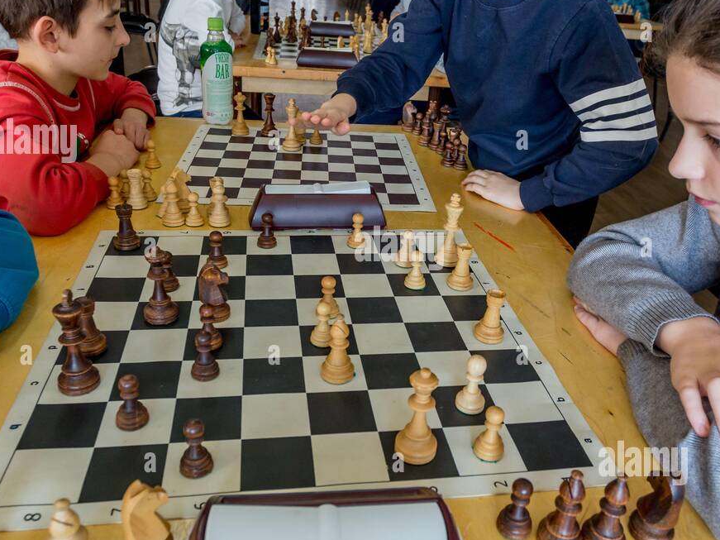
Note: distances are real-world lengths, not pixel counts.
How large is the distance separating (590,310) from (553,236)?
0.35 m

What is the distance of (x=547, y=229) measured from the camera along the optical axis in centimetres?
137

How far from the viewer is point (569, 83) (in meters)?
1.43

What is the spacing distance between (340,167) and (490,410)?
39.6 inches

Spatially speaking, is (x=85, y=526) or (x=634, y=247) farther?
(x=634, y=247)

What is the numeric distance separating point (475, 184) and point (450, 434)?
2.69 ft

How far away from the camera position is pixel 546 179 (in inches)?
55.5

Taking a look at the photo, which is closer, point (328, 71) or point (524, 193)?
point (524, 193)

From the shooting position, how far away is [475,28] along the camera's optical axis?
1.62m

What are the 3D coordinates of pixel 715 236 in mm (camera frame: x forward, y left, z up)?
(1066, -598, 57)

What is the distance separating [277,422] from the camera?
2.59 feet

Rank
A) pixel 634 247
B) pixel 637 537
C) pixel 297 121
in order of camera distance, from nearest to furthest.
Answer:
pixel 637 537 < pixel 634 247 < pixel 297 121

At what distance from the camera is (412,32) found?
1.78 m

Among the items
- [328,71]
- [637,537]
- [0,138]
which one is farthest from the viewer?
[328,71]

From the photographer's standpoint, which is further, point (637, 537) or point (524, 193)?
point (524, 193)

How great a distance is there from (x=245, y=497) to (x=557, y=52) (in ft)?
3.96

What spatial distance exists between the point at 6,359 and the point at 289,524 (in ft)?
1.69

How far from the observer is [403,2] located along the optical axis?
3.48 m

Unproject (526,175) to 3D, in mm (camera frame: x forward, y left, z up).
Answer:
(1652, -426, 240)

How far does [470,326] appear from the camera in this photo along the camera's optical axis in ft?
3.30

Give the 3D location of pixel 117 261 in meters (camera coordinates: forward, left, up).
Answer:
(1.15, 0.41, 0.01)

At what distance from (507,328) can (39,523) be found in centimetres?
66

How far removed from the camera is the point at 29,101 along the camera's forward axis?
1.34m
